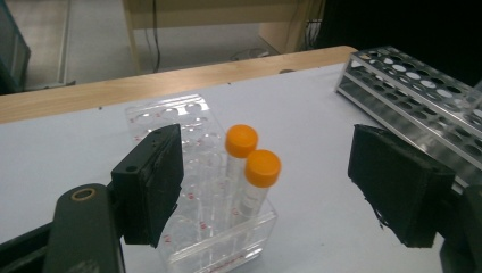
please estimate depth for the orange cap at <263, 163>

5.6 in

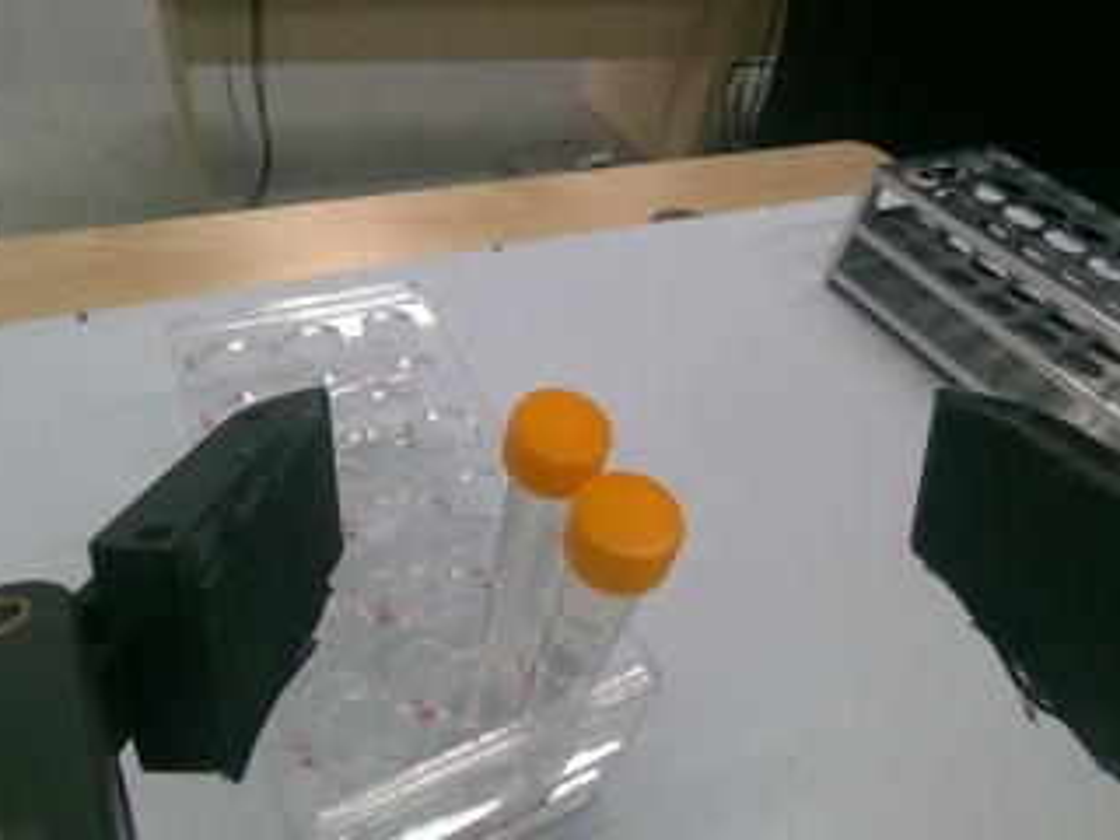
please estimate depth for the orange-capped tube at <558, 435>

5.8 in

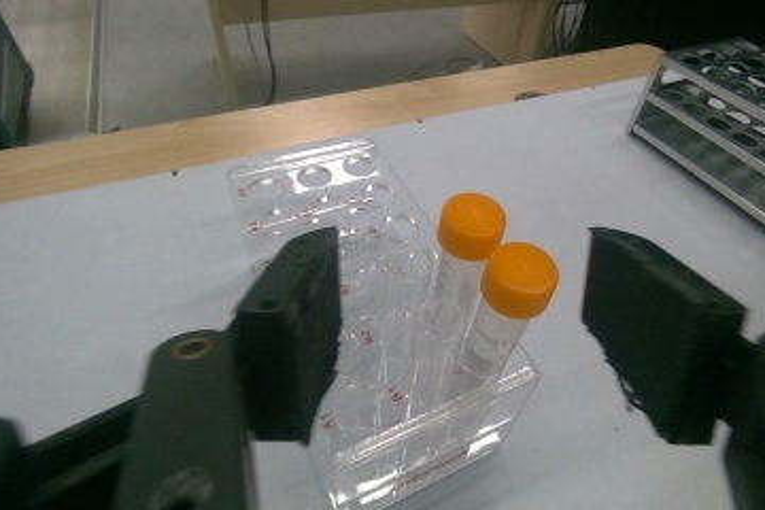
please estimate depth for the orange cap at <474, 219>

5.6 in

